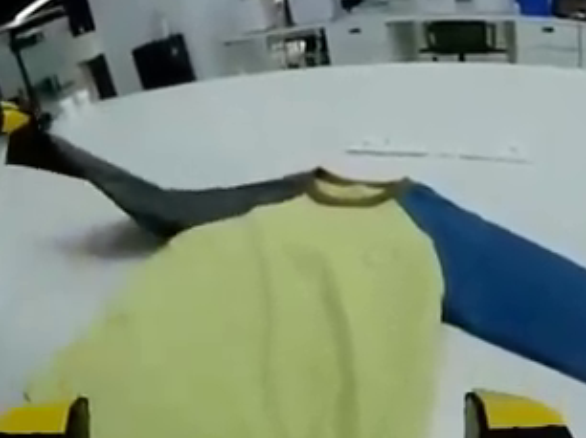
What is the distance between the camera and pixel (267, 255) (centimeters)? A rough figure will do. Somewhere near 43 cm.
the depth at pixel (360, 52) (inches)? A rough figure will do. Estimated at 91 in.
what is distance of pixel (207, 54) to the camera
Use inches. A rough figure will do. Around 112 in.
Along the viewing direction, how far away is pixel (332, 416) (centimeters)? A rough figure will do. 25 cm from the camera.
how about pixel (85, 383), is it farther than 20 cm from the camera yes
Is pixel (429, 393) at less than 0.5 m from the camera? yes
